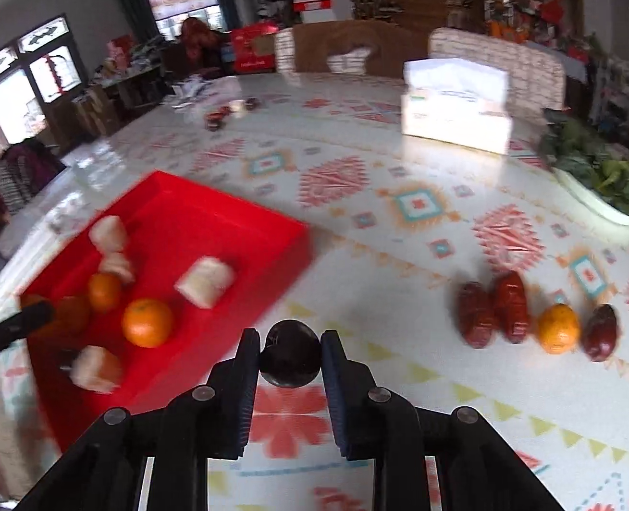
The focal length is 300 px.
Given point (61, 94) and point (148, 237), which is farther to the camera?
point (61, 94)

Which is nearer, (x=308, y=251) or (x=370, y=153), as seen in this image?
(x=308, y=251)

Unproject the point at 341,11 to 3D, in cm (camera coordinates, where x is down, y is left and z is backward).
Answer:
(-210.4, -29.4, -189.4)

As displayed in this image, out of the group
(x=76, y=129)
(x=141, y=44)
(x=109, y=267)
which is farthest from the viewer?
(x=76, y=129)

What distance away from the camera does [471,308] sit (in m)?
0.160

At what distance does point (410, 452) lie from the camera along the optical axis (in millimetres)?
54

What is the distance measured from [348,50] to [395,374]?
0.893 metres

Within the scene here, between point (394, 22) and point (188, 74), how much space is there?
251.8 centimetres

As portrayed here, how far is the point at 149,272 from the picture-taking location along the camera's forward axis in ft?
0.782

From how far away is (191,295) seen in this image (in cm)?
18.8

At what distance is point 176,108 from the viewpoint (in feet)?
2.063

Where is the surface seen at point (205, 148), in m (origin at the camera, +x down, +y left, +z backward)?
(-0.165, 0.163, -0.407)

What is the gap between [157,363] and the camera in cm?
17.6

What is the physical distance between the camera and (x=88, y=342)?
189 mm

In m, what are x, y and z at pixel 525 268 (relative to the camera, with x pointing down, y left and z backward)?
(0.009, -0.174, -0.196)

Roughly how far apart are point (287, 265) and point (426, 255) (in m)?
0.108

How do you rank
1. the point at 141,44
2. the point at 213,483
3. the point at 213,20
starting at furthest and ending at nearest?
the point at 213,20 → the point at 141,44 → the point at 213,483

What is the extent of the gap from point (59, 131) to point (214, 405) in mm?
5177

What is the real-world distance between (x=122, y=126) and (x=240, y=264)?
4382mm

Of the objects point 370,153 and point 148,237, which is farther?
point 370,153

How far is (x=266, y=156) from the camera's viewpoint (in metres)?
0.356

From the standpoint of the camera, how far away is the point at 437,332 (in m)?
0.175

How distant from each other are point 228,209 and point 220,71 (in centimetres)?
349.1
